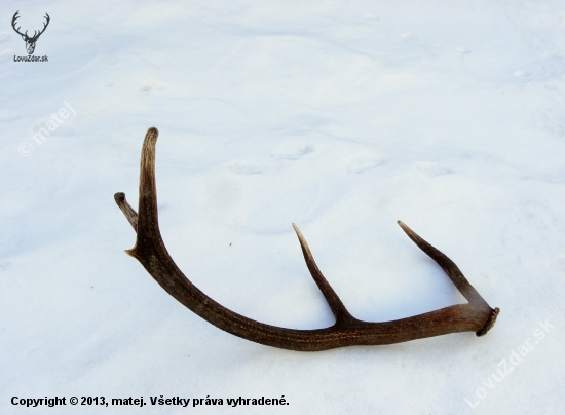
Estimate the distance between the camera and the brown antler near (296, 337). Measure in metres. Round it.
1.1 m
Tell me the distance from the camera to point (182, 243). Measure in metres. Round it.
1.3 m
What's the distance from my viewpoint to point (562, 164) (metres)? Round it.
1.4 m
